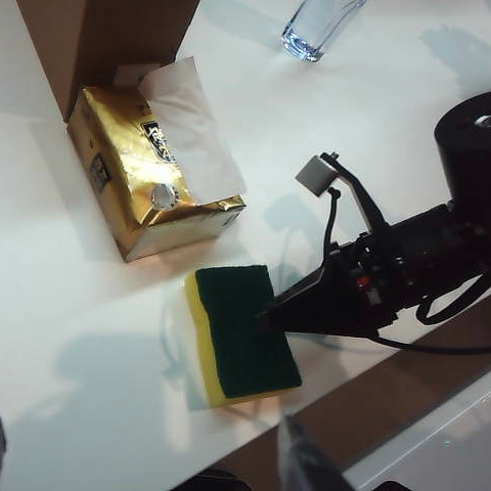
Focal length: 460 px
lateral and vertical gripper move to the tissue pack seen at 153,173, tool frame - 1.8 centimeters to the left / 4.3 centimeters down
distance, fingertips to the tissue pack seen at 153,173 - 27.6 centimeters
